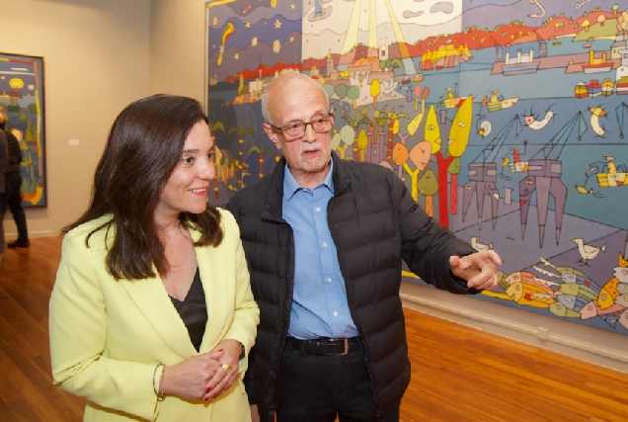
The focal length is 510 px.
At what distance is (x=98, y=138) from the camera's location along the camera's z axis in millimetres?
8703

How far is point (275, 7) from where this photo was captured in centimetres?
621

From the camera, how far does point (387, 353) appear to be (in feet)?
5.62

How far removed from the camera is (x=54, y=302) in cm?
124

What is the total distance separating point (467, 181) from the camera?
4289mm

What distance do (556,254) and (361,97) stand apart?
2.38 metres

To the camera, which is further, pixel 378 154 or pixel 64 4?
pixel 64 4

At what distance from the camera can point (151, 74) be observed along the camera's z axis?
29.7ft

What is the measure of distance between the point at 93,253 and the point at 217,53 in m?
6.43

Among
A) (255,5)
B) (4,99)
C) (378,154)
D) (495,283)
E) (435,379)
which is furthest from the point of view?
(4,99)

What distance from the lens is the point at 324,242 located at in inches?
67.7

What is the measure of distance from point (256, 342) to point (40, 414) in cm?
201

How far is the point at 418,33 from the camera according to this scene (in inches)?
181

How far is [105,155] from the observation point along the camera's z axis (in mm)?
1354

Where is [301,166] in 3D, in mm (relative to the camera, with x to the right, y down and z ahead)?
(-42, -152, 1761)

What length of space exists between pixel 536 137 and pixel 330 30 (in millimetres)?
2607

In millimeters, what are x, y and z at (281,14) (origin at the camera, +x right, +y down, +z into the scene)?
(-382, -2341, 6121)

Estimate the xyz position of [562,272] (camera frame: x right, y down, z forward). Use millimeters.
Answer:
(1813, 447, 3752)

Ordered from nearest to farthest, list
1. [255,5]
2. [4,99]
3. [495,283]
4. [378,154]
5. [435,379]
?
[495,283] < [435,379] < [378,154] < [255,5] < [4,99]

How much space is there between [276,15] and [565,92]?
3712 millimetres

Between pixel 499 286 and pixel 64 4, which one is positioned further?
pixel 64 4

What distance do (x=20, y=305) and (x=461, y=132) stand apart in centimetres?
434

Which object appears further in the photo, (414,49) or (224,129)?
(224,129)
